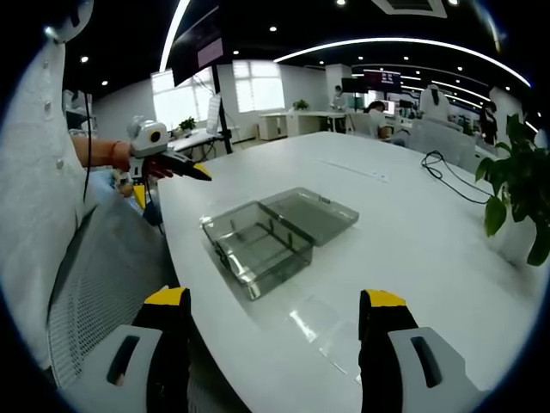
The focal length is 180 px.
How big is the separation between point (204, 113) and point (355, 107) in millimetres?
3736

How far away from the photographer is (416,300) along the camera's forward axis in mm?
171

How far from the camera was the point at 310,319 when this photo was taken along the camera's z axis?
0.621 ft

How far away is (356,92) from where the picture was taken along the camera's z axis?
291.6 centimetres

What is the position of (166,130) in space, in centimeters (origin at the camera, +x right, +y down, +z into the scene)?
(-21.4, -15.7, 28.5)

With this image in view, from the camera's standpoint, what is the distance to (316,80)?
5.38 m

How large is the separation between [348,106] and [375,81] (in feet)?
4.54

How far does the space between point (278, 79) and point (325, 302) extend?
6.32 meters

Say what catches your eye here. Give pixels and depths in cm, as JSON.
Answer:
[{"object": "box", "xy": [265, 231], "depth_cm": 34.2}, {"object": "dividers", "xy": [321, 331], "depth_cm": 17.3}]

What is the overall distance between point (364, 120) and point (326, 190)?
1.95 meters

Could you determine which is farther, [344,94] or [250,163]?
[344,94]

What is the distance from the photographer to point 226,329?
0.18 meters

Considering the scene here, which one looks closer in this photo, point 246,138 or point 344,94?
point 344,94

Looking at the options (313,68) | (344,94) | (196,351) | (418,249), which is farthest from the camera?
(313,68)

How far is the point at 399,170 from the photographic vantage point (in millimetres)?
541

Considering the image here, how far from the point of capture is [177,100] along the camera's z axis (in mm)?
3613

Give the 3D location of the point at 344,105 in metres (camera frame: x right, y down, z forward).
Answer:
(1.537, -2.356, 3.381)

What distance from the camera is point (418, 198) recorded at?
0.38m
